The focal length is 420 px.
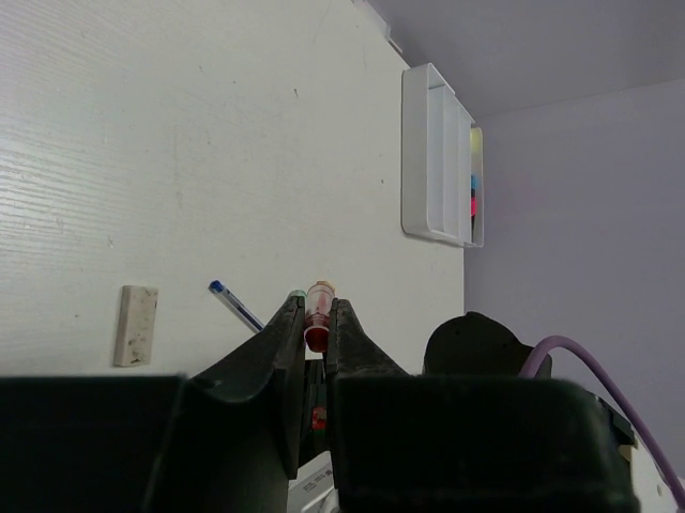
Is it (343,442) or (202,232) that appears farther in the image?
(202,232)

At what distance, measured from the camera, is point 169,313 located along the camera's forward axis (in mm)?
318

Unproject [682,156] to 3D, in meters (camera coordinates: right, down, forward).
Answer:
(0.640, -0.192, 0.766)

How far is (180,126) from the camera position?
0.328 metres

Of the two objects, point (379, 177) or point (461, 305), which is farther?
point (461, 305)

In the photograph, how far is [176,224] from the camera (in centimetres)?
32.4

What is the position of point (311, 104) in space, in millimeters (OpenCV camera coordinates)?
(-25, -176, 472)

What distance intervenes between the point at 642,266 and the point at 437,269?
1.292ft

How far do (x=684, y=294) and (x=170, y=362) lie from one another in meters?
0.877

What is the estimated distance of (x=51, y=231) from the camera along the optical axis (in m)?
0.252

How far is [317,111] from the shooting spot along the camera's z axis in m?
0.479

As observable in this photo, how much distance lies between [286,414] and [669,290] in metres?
0.932

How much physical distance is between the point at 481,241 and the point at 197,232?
0.720m

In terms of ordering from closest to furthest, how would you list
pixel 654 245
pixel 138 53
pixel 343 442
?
pixel 343 442, pixel 138 53, pixel 654 245

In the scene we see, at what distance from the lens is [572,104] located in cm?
86.8

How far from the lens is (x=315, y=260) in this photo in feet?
1.544

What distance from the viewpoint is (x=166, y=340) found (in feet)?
1.033

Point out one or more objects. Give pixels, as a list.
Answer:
- spare pen (319, 291)
